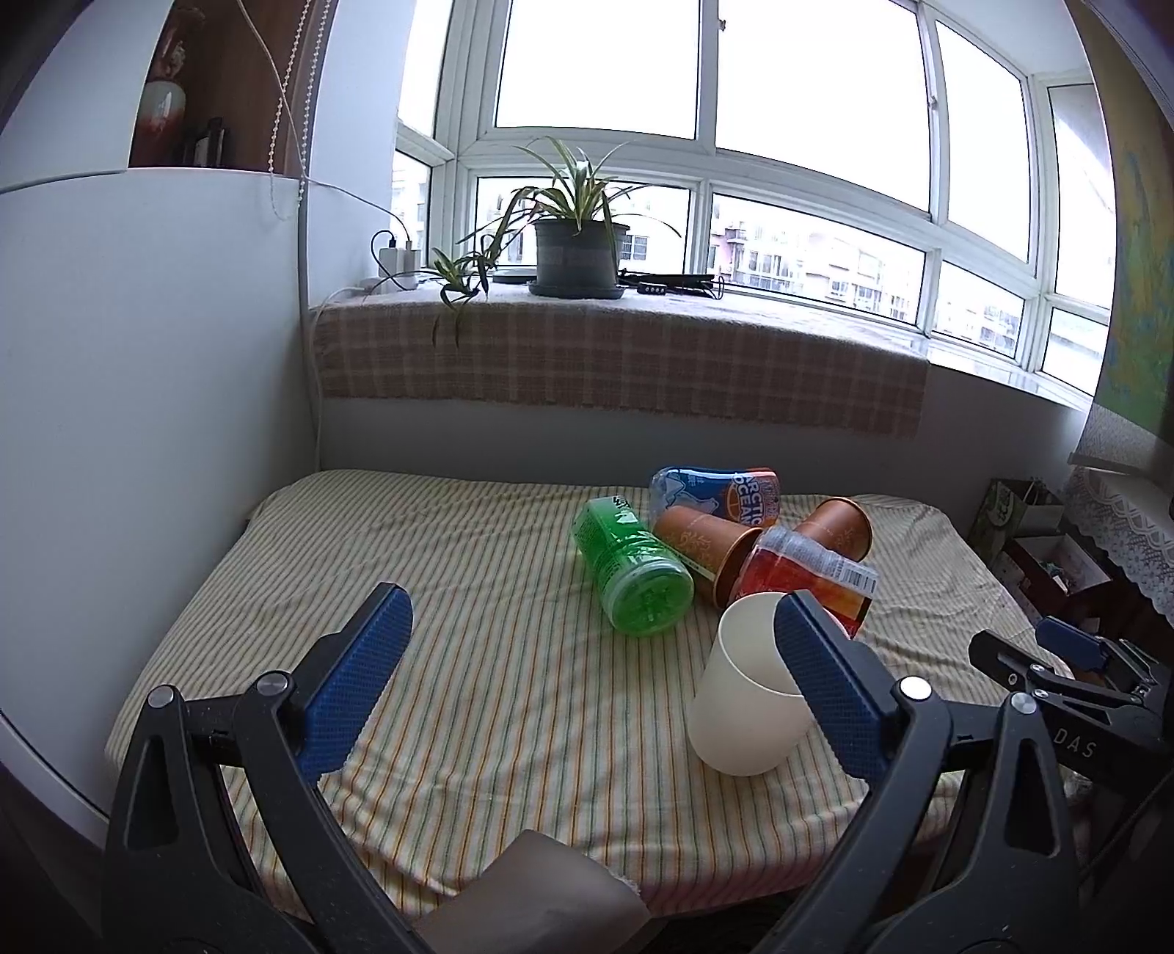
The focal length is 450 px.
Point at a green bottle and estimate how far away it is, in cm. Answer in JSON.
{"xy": [642, 581], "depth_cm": 29.2}
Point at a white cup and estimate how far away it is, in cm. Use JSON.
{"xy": [748, 713], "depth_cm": 18.2}
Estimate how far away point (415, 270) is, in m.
0.715
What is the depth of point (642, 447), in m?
0.606
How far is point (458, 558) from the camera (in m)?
0.386
